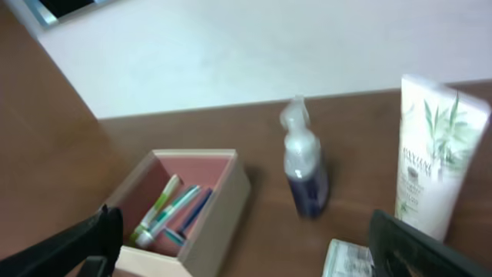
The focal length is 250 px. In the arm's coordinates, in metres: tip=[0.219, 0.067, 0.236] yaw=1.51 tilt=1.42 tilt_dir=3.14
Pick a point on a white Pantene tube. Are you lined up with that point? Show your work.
White Pantene tube: at (444, 115)
Where the gripper would land if lowered straight down: below the picture
Gap right in the picture ≈ 0.141 m
Gap up in the picture ≈ 0.109 m
Picture right, in the arm's axes = (cos(yaw), sin(yaw)) = (cos(1.51), sin(1.51)) = (0.061, 0.998)
Picture up, in the arm's axes = (-sin(yaw), cos(yaw)) = (-0.998, 0.061)
Move = gap right × picture right + gap up × picture up = 0.141 × (0.061, 0.998) + 0.109 × (-0.998, 0.061) = (-0.100, 0.147) m
Goal = tip + move = (0.219, 0.067) + (-0.100, 0.147) = (0.119, 0.214) m
Distance to move = √((-0.100)² + 0.147²) = 0.178 m
Lined up (within 0.02 m)? 0.178 ≥ 0.02, so no
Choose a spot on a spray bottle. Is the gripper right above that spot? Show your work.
Spray bottle: at (303, 161)
Where the gripper would land if lowered straight down: below the picture
Gap right in the picture ≈ 0.030 m
Gap up in the picture ≈ 0.190 m
Picture right, in the arm's axes = (cos(yaw), sin(yaw)) = (cos(1.51), sin(1.51)) = (0.061, 0.998)
Picture up, in the arm's axes = (-sin(yaw), cos(yaw)) = (-0.998, 0.061)
Move = gap right × picture right + gap up × picture up = 0.030 × (0.061, 0.998) + 0.190 × (-0.998, 0.061) = (-0.188, 0.042) m
Goal = tip + move = (0.219, 0.067) + (-0.188, 0.042) = (0.031, 0.109) m
Distance to move = √((-0.188)² + 0.042²) = 0.193 m
Lined up (within 0.02 m)? 0.193 ≥ 0.02, so no
